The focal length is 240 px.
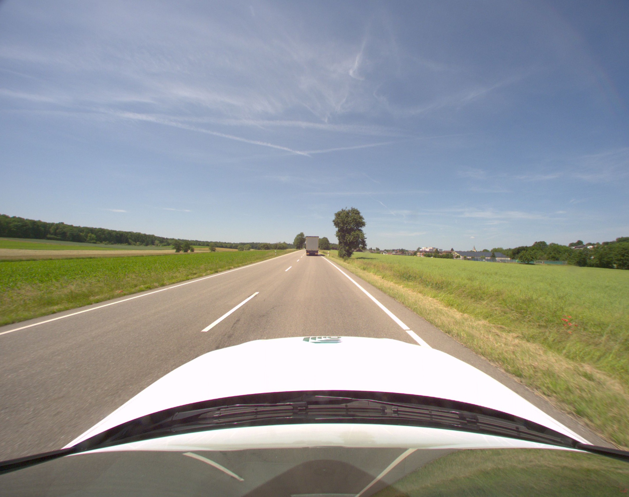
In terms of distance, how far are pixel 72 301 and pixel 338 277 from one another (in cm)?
1039

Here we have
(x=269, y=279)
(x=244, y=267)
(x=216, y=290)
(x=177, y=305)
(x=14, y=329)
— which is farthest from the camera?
(x=244, y=267)

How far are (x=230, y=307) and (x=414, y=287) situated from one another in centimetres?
864

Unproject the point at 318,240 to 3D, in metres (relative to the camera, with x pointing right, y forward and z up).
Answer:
(-0.06, 46.69, 1.33)

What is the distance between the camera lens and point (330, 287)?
9234mm

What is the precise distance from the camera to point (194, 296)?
778cm

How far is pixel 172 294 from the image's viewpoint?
27.0 feet

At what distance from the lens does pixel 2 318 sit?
5.43 m

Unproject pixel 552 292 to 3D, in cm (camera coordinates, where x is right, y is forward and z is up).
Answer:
(1032, 1038, -197)

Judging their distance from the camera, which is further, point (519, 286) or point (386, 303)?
point (519, 286)

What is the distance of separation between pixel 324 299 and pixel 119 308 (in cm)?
558

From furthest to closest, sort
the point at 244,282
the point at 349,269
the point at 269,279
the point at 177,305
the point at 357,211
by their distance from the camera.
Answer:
the point at 357,211, the point at 349,269, the point at 269,279, the point at 244,282, the point at 177,305

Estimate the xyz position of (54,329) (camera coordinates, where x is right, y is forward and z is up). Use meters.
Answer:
(-5.30, 4.73, -1.63)

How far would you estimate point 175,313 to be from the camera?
5.79 metres

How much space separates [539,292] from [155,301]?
1426cm

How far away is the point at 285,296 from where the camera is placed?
7692 mm

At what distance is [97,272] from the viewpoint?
23.0 metres

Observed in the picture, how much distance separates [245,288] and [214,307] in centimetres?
276

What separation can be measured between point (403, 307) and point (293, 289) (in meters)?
4.30

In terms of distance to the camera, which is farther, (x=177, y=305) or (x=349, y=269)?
(x=349, y=269)

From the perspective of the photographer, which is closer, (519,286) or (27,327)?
(27,327)

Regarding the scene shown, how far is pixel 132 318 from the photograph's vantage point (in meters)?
5.32

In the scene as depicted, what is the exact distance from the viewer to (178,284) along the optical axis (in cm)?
1046
